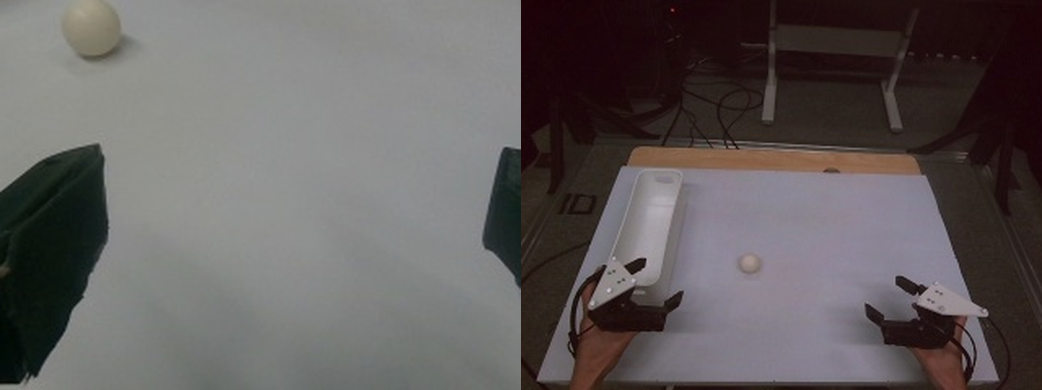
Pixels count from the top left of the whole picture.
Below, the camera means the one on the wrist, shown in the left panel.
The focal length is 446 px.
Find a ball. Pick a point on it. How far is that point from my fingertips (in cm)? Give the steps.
Where the fingertips would meet: at (285, 170), depth ≈ 11.2 cm
Ball: at (90, 27), depth ≈ 29.7 cm
Forward = object depth − fingertip depth = 29.7 − 11.2 = 18.5 cm
Right of the fingertips ≈ -11.6 cm
Down from the fingertips ≈ -8.5 cm
Distance = √(forward² + right² + down²) = √(18.5² + (-11.6)² + (-8.5)²) = 23.4 cm
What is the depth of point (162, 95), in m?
0.281
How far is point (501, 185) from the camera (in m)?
0.084
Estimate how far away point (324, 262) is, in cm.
18.6
